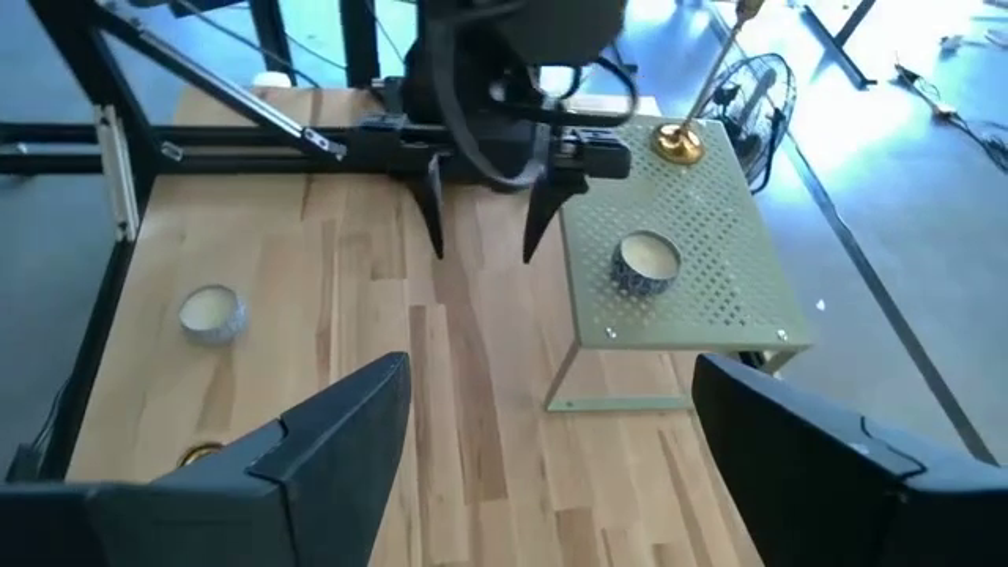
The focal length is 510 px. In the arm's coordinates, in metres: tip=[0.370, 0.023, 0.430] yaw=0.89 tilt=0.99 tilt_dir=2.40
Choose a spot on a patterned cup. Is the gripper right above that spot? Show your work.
Patterned cup: at (644, 263)
Spot straight below the gripper: below the picture
Error right in the picture ≈ 0.134 m
Error up in the picture ≈ 0.246 m
Picture right, in the arm's axes = (cos(yaw), sin(yaw)) = (cos(0.89), sin(0.89)) = (0.629, 0.777)
Picture up, in the arm's axes = (-sin(yaw), cos(yaw)) = (-0.777, 0.629)
Move = error right × picture right + error up × picture up = 0.134 × (0.629, 0.777) + 0.246 × (-0.777, 0.629) = (-0.107, 0.259) m
Goal = tip + move = (0.370, 0.023) + (-0.107, 0.259) = (0.263, 0.282) m
Length of the move = √((-0.107)² + 0.259²) = 0.280 m
Lined up (within 0.02 m)? 0.280 ≥ 0.02, so no
